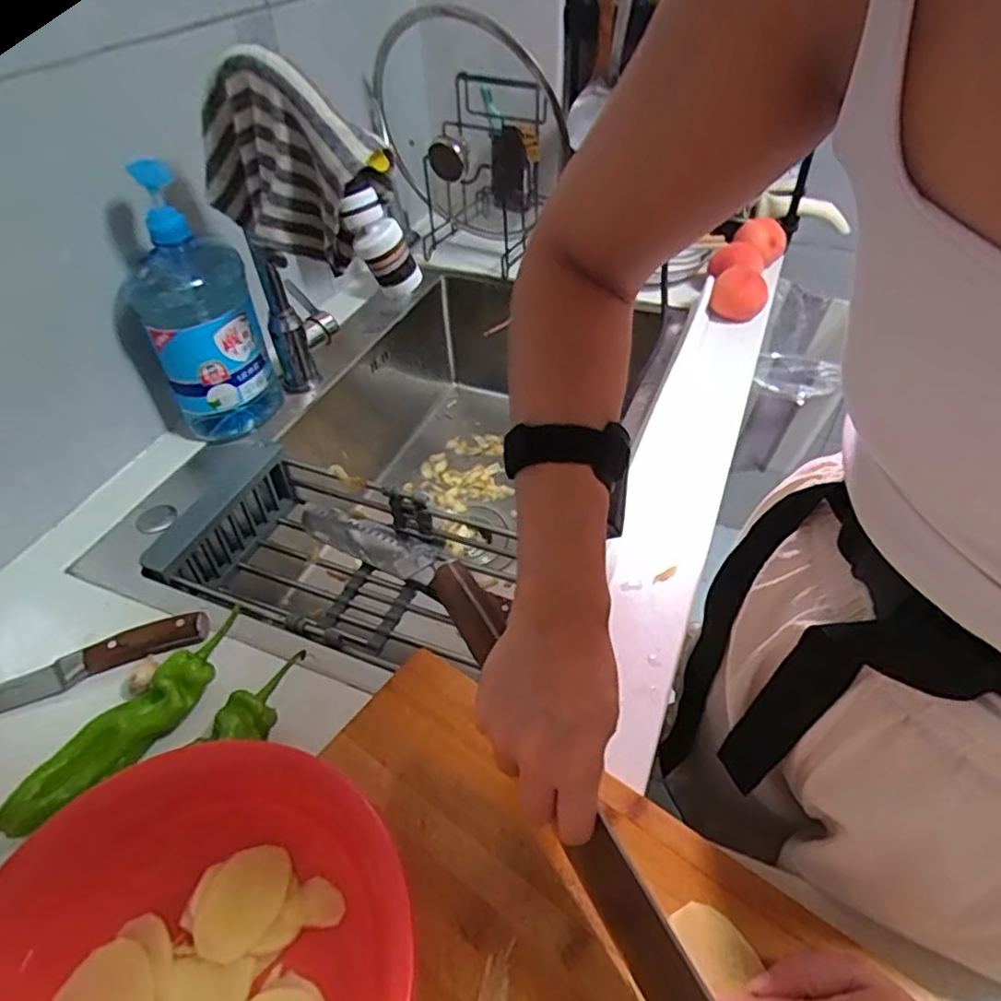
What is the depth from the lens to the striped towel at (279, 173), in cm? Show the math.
Edge pixels: (207, 87), (381, 150)
Real span parallel to the image plane ~ 15.6 cm
Span in the image = sqrt((381 - 207)**2 + (150 - 87)**2) = 185 px
Focal length ~ 650 px
Depth = focal length * real span / span in the image = 650 * 15.6 / 185 = 54.8 cm
